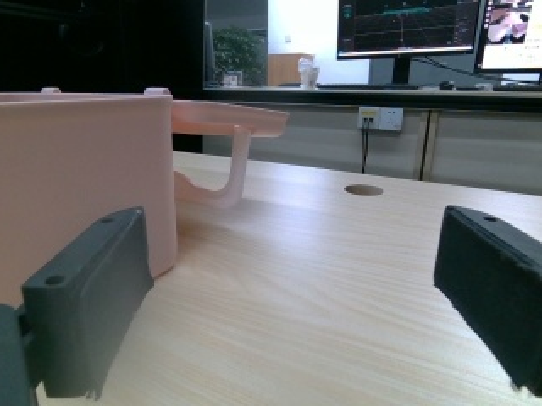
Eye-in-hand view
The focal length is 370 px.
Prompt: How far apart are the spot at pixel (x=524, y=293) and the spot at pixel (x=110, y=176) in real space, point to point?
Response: 0.205m

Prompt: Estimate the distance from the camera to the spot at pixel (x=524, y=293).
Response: 0.073m

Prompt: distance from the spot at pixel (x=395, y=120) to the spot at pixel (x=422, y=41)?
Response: 0.431m

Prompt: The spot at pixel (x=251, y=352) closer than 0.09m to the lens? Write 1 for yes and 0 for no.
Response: 0

